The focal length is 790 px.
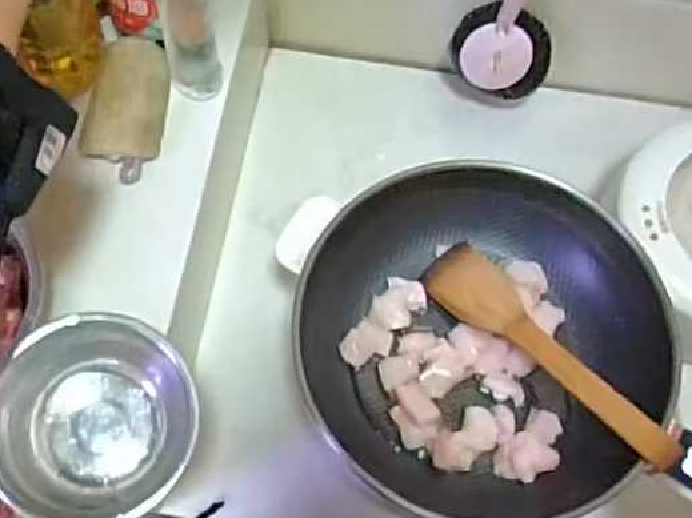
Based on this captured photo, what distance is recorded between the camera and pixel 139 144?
0.582 meters

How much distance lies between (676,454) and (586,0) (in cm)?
38.2

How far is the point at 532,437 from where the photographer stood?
60.6 centimetres

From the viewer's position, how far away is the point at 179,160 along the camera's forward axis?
0.591 meters

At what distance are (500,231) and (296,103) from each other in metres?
0.245

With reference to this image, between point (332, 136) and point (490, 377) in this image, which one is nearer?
point (490, 377)

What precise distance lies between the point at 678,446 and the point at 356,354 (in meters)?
0.241

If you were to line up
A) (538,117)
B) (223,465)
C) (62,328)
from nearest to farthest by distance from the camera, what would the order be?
(62,328) < (223,465) < (538,117)

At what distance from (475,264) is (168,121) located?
10.82 inches

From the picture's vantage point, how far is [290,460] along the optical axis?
652 mm

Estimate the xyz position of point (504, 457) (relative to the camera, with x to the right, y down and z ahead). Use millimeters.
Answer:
(120, 152, 611)

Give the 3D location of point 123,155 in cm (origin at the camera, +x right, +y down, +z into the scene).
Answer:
(-16.8, -7.8, 57.9)

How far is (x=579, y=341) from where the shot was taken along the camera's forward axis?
2.132 ft

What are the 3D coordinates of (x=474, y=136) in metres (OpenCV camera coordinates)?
(0.122, -0.119, 0.772)

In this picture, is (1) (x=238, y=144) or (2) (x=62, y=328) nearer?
(2) (x=62, y=328)

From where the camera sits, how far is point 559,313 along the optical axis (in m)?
0.651

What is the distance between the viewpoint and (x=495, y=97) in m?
0.757

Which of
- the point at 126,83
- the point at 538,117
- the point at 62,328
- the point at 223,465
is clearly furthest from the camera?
the point at 538,117

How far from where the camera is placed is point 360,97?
0.774 m

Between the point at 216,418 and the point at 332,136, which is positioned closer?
the point at 216,418

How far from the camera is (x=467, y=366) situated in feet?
2.072

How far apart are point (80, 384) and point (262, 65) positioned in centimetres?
40.2

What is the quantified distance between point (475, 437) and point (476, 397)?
0.033 m
